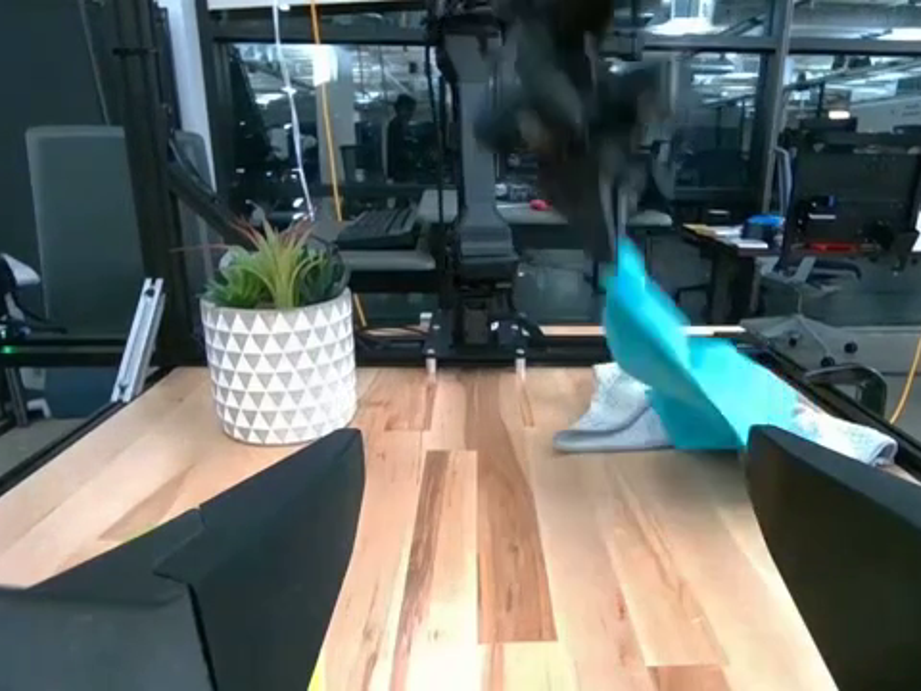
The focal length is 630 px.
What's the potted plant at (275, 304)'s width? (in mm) Approximately 119 mm.
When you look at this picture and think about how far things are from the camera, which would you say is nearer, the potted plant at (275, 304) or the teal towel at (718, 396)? The teal towel is in front.
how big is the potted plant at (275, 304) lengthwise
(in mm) I make the potted plant at (275, 304) about 187 mm.
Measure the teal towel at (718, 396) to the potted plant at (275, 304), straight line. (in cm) approx 35.8 cm
